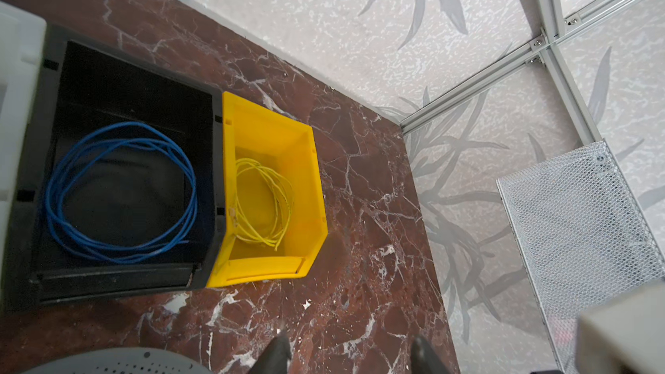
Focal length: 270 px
Swinging the camera right or left would put the blue coil farther from the centre of view. Which is it?
Right
Would an arrow drawn from the gripper pointing toward the blue coil aim to the left or right?
Left
